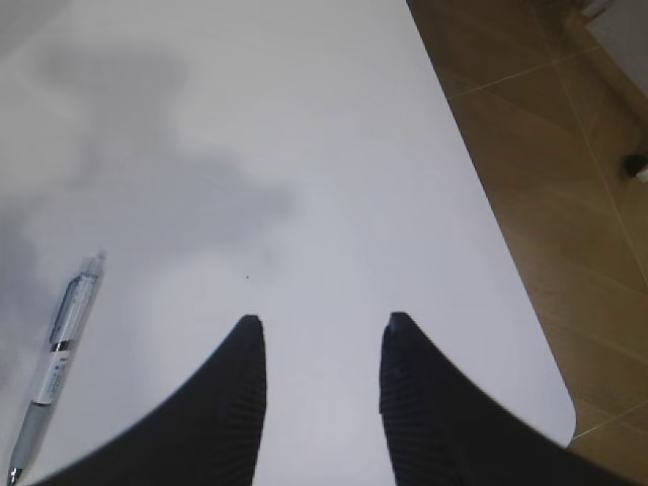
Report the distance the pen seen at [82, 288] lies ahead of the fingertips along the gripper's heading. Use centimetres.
About 18.3 cm.
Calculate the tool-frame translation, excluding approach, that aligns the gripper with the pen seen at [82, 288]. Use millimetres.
It's 152 mm to the left and 99 mm down.
